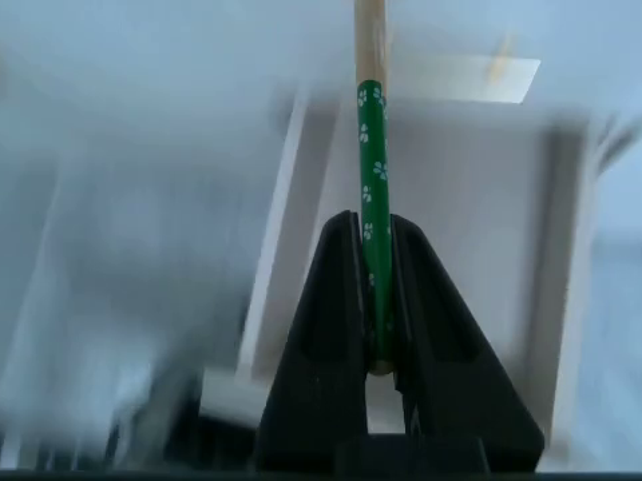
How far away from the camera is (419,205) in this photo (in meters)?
0.649

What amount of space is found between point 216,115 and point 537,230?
0.457 metres

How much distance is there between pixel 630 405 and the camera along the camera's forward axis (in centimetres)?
82.4

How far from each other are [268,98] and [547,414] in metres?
0.443

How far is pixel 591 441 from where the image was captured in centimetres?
82.7

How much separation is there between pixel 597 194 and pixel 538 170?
0.135 meters

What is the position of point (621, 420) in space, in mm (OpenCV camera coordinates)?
(592, 355, 824)

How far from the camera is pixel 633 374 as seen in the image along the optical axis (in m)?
0.828

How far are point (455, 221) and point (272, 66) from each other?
374mm

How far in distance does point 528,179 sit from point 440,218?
0.136 m

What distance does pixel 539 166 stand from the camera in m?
0.608

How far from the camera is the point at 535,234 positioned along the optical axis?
601mm

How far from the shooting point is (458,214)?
24.97 inches

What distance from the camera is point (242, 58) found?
0.369m

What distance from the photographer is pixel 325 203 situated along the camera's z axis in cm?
63.2

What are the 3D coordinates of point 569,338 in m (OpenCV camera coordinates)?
(0.261, 0.103, 0.444)

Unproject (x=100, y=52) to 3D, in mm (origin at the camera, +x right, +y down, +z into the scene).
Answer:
(-201, -172, 402)
